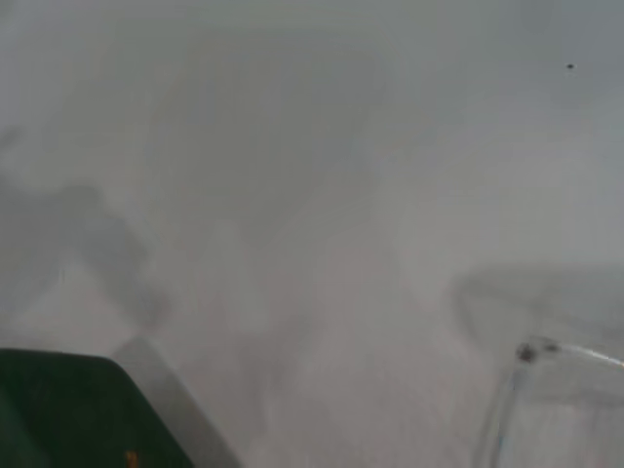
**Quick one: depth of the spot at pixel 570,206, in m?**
approx. 0.255 m

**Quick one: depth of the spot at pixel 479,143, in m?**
approx. 0.274 m

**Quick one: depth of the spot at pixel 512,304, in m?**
approx. 0.237 m

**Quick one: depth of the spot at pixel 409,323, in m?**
approx. 0.237 m

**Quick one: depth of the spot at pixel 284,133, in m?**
approx. 0.287 m

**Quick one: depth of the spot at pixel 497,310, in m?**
approx. 0.237 m

